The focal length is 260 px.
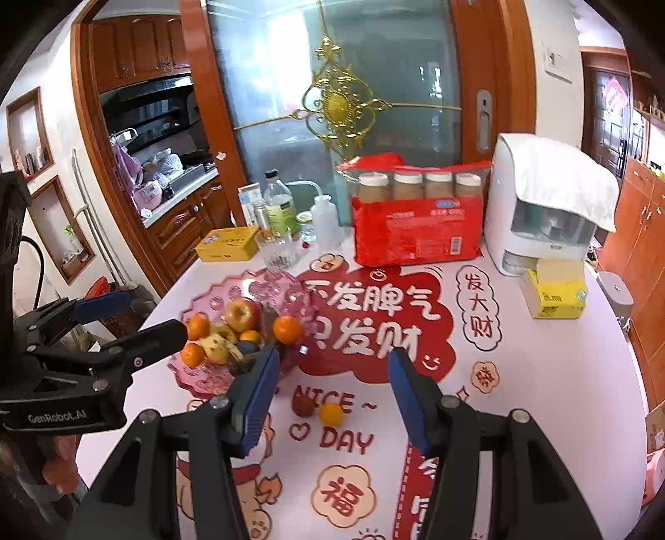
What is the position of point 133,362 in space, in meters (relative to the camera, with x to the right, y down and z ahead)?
(-0.090, 0.035, 0.084)

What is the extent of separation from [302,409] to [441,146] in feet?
2.036

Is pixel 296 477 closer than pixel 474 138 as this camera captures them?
Yes

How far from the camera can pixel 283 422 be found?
12.71 inches

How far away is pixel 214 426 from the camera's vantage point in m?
0.063

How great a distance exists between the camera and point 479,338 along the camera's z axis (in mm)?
374

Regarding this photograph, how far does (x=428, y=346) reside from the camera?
385 mm

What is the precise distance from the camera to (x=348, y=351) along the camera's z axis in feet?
1.314

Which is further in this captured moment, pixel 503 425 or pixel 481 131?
pixel 481 131

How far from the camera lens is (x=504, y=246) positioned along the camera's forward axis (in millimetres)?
419

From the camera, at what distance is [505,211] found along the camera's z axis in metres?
0.392

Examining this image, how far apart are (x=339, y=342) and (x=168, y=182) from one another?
1531mm

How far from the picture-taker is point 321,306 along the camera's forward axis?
48.3cm

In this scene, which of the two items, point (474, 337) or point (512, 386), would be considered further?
point (474, 337)

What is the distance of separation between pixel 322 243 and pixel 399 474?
0.519m

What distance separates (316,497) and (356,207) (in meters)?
0.485

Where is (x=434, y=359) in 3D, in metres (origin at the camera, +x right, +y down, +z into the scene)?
(0.157, 0.115, 0.364)

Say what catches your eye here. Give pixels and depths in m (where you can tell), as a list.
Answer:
- pink glass fruit dish (216, 299)
- apple (243, 314): 0.421 m
